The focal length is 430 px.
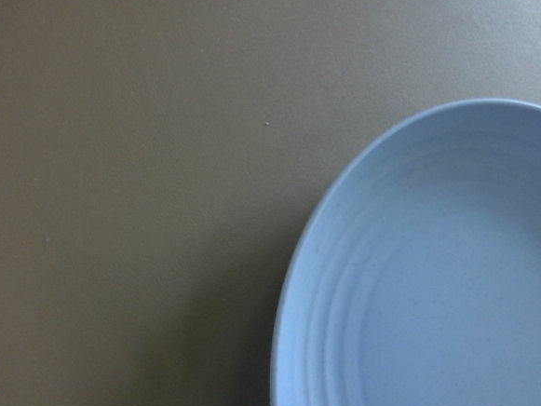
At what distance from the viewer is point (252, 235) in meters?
0.178

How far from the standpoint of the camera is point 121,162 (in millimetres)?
169

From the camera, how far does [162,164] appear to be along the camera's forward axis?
17.3 centimetres

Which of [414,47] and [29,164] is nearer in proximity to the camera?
[29,164]

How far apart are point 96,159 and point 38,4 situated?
0.067 metres

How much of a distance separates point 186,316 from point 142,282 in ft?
0.068

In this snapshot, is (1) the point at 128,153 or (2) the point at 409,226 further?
(2) the point at 409,226

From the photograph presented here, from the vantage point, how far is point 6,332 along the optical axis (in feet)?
0.481

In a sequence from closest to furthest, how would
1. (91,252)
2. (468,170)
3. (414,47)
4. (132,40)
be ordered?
1. (91,252)
2. (132,40)
3. (468,170)
4. (414,47)

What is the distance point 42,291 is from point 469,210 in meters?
0.183

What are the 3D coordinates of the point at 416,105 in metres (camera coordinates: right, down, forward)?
(0.072, -0.048, 0.215)

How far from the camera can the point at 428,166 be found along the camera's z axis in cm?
19.3

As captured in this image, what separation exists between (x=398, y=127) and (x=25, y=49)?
0.148 metres

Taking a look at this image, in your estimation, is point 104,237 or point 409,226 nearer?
point 104,237

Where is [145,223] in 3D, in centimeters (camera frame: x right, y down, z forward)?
(-4.8, 0.8, 16.7)

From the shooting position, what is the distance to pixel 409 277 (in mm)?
188

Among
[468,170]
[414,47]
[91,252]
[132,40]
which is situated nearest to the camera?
[91,252]

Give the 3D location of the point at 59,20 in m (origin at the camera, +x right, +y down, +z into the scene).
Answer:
(-0.084, -0.072, 0.173)

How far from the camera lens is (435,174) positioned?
195 millimetres

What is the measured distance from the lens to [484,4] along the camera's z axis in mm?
242

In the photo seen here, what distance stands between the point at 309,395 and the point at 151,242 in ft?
0.270

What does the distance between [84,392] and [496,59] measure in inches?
9.93

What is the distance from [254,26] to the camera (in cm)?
19.8
